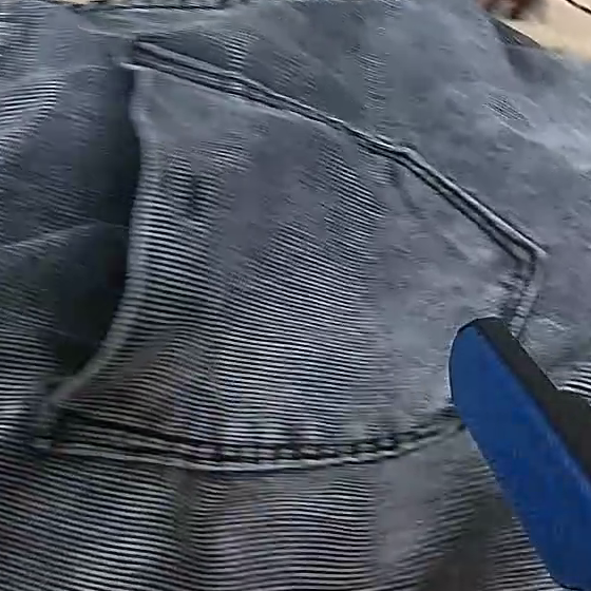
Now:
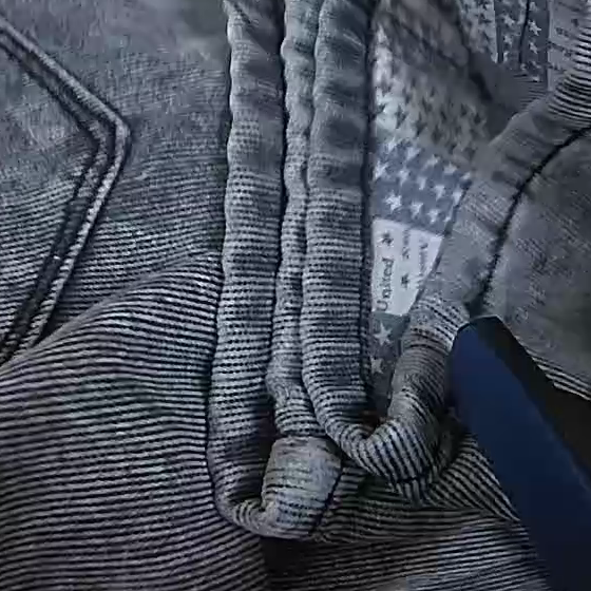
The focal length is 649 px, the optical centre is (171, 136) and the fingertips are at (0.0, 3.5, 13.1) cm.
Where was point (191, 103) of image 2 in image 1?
[585, 236]
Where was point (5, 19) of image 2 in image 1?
[427, 161]
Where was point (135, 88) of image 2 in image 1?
[544, 224]
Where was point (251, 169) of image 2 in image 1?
out of view
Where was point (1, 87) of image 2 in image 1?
[433, 215]
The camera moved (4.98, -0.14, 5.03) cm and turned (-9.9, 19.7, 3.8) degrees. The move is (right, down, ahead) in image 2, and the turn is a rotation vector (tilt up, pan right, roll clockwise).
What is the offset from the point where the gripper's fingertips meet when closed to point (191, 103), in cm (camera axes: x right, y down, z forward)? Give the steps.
In image 1: (585, 236)
Lens distortion: too large to triangulate
Estimated depth: about 13.3 cm
Right of the camera = (x - centre x) * depth / focal length = (191 - 171) * 13.3 / 649 = 0.4 cm
Down from the camera = (y - centre y) * depth / focal length = (103 - 136) * 13.3 / 649 = -0.7 cm
From the fingertips = (right, down, depth) - fingertips = (0.4, -0.7, 13.3) - (0.0, 3.5, 13.1) = (0.4, -4.2, 0.2) cm
Between the fingers? no
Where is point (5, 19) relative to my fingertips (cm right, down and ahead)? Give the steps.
In image 1: (427, 161)
Lens distortion: too large to triangulate
Estimated depth: about 15.0 cm
Right of the camera: about -4.0 cm
Down from the camera: about -2.8 cm
From the fingertips = (right, down, depth) - fingertips = (-4.0, -2.8, 15.0) - (0.0, 3.5, 13.1) = (-4.0, -6.3, 1.9) cm
Between the fingers? no
